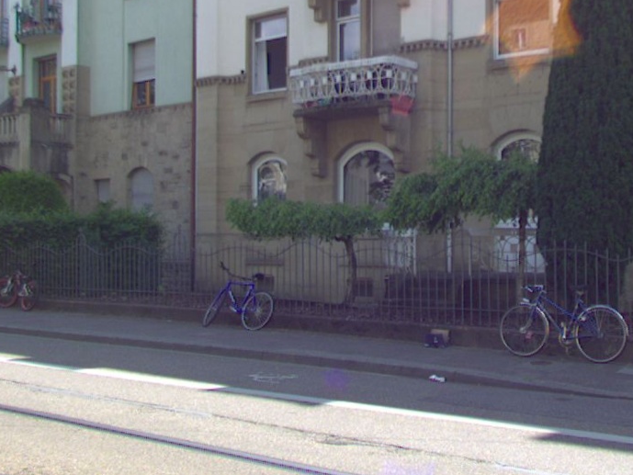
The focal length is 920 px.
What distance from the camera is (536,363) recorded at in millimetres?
11553

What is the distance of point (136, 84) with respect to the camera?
91.1 ft

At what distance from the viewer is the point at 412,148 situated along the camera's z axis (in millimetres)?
20398

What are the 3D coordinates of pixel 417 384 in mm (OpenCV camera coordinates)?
(1168, 1644, 10515)

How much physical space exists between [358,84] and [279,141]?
10.4 feet

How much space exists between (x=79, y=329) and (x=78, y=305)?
8.22ft

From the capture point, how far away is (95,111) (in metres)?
28.6

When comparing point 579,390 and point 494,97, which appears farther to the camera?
point 494,97

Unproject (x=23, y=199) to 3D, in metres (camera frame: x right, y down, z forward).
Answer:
(-7.19, -0.90, 22.95)

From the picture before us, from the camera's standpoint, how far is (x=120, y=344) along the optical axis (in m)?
14.3

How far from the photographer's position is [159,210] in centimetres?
2654

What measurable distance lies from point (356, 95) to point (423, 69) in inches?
62.6

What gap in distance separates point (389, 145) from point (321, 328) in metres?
6.71

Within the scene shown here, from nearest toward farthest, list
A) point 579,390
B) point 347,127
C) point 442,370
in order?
point 579,390
point 442,370
point 347,127

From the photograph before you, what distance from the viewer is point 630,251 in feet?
40.1

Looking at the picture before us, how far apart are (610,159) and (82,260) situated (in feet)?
42.6

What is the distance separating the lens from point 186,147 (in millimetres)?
25843

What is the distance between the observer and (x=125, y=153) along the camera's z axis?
90.5ft

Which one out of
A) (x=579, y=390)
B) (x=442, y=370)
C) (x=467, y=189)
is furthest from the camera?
(x=467, y=189)

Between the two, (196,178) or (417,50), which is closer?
(417,50)

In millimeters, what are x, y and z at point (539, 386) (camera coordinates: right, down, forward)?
(2503, 1613, 10167)

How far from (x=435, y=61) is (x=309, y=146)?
142 inches

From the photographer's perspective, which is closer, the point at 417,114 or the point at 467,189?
the point at 467,189
